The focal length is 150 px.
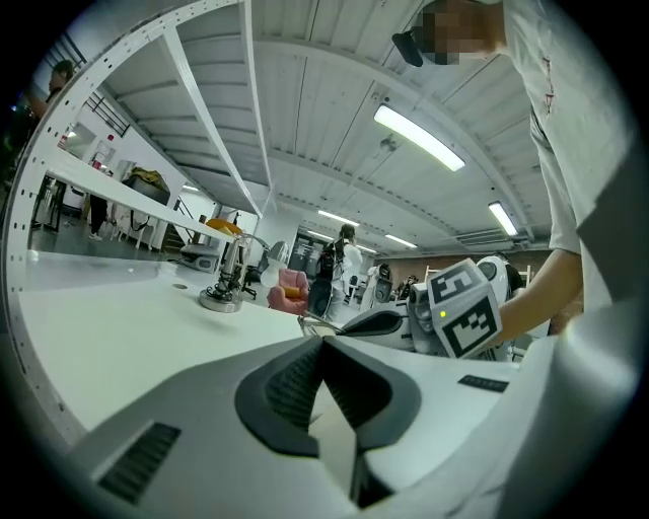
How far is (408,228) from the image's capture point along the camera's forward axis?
4.253 meters

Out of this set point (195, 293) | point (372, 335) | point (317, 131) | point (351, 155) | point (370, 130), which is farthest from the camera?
point (351, 155)

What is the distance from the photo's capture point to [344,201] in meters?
3.856

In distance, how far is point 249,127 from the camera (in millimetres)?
876

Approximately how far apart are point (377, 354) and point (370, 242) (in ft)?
15.925

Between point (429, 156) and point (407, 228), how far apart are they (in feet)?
9.334

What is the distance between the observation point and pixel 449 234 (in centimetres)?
332.2

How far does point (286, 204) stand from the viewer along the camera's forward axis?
4488 mm

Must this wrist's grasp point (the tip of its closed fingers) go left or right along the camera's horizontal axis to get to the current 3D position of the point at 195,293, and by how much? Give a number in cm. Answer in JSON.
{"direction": "left", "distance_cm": 47.1}

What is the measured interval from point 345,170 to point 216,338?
308.0 cm

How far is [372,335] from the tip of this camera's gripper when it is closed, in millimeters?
94

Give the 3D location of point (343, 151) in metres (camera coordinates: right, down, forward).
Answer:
(0.322, -1.714, 2.181)

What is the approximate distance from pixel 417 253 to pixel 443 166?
337.7 centimetres

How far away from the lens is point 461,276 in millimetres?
130

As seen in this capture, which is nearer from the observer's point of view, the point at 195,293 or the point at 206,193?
the point at 195,293

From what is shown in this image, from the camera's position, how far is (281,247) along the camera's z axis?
39.5 cm

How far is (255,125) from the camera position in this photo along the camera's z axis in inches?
33.33

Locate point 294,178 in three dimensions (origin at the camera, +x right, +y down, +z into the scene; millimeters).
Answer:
(-684, -1866, 3378)

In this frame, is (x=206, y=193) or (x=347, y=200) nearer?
(x=206, y=193)

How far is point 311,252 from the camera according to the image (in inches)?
189.21

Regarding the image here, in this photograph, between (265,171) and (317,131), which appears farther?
(317,131)

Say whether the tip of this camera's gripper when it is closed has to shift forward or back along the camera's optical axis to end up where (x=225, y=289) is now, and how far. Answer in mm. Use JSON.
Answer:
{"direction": "forward", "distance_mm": 339}

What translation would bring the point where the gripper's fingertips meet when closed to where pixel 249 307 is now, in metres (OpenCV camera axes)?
(-0.284, 0.137, 0.418)

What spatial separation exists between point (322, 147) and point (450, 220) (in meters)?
3.313

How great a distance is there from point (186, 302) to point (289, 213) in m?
4.660

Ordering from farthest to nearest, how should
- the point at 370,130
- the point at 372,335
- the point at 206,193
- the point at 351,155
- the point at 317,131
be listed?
1. the point at 351,155
2. the point at 317,131
3. the point at 370,130
4. the point at 206,193
5. the point at 372,335

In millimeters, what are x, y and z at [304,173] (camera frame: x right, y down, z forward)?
(-405, -1815, 3075)
